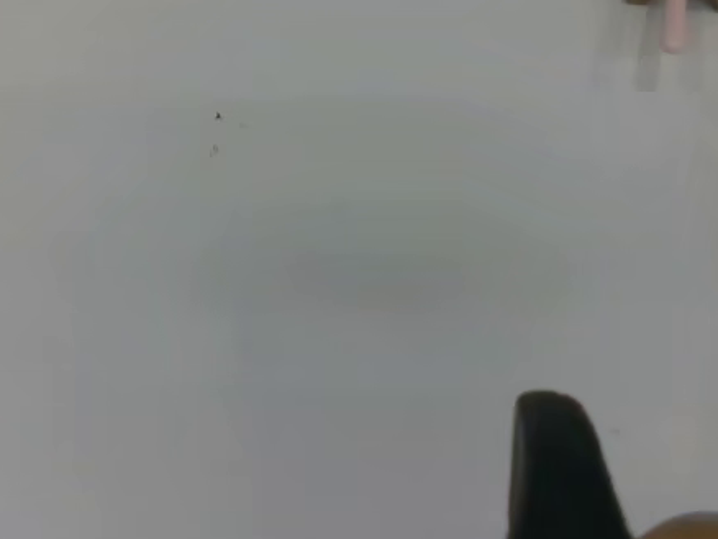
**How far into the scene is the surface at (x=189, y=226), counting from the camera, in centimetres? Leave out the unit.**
52.9

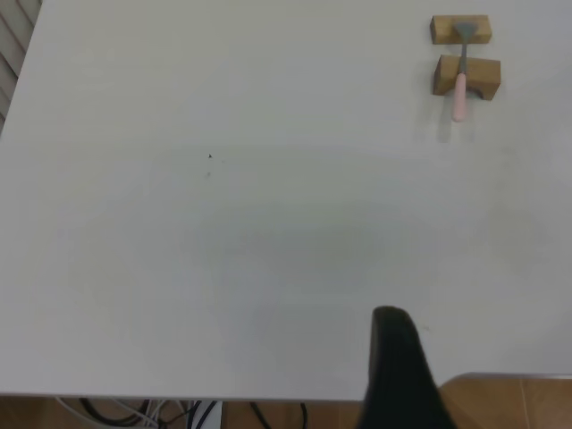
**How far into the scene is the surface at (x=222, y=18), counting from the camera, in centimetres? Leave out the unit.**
64.1

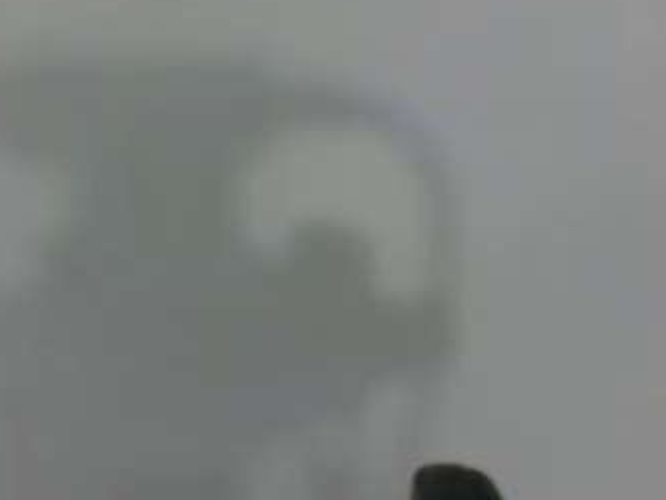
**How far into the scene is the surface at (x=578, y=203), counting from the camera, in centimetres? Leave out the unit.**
40.4

